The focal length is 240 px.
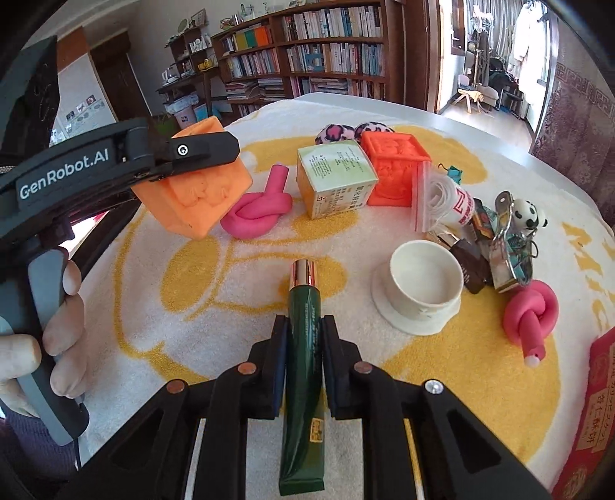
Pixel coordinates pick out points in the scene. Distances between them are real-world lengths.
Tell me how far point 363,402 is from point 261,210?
0.505ft

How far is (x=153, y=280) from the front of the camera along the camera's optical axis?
0.176 meters

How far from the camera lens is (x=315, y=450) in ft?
0.232

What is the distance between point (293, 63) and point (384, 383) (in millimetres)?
1831

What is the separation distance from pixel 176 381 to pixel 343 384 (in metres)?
0.059

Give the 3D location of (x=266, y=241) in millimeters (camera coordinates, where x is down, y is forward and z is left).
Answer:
(-17, 187, 29)

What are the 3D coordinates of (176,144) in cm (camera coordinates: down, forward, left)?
(-5.1, 8.2, 5.5)

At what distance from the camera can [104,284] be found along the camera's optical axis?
17.9 centimetres

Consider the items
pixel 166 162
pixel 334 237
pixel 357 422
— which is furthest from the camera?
pixel 334 237

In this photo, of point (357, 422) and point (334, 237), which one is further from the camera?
point (334, 237)

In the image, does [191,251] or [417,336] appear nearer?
[417,336]

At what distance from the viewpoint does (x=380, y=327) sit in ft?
0.439

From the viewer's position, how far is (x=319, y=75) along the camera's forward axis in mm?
1173

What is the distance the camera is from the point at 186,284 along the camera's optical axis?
0.170 meters

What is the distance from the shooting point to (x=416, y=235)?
17.4 cm

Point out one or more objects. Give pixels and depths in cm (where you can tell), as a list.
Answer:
- panda clip (529, 215)
- pink knotted tube (258, 215): 18.3 cm
- metallic cap (303, 274): 13.5 cm
- green-labelled carton (336, 177): 15.9 cm
- red-orange cube (396, 169): 17.1 cm
- yellow-and-white towel (493, 391)

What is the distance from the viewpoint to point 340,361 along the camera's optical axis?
0.084m

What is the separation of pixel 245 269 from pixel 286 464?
0.135m
